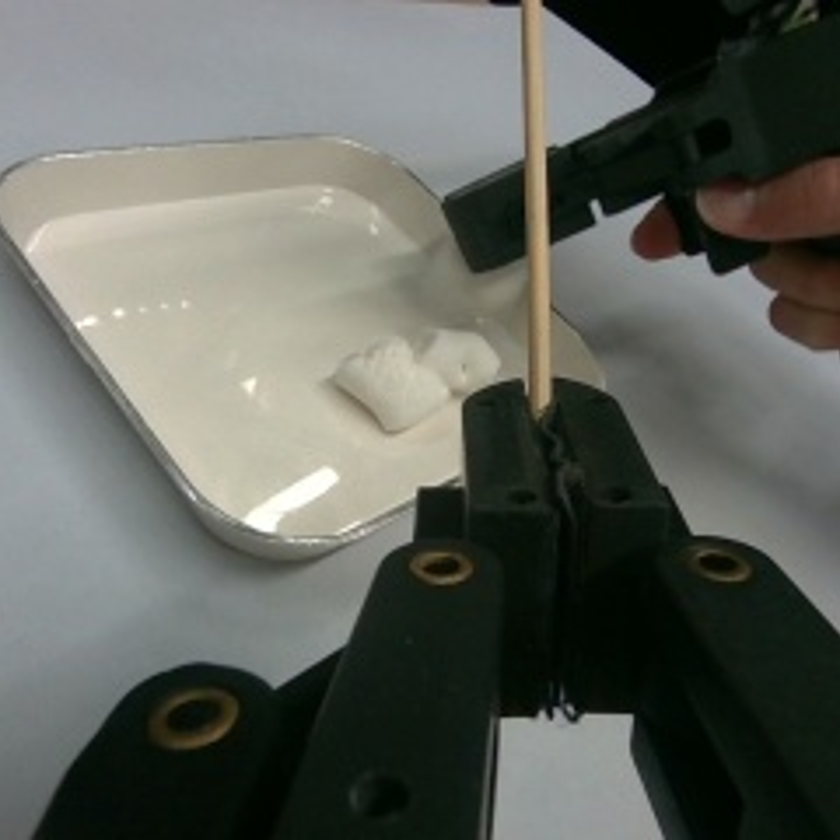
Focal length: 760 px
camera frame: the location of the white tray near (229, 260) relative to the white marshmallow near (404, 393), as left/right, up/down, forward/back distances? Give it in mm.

60 to the left / 45 up / 30 forward

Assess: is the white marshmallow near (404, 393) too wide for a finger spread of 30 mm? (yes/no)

No

